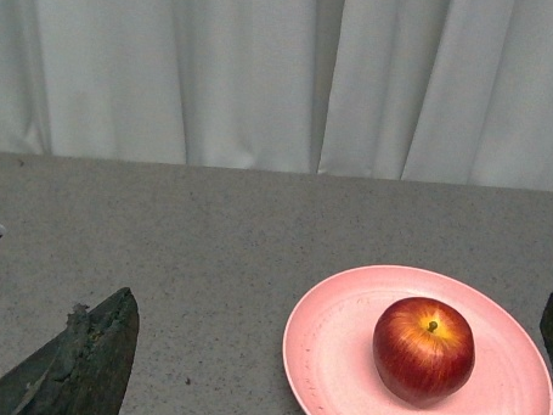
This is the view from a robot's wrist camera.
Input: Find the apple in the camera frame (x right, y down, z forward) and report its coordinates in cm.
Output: 10.0, 9.2, 37.0
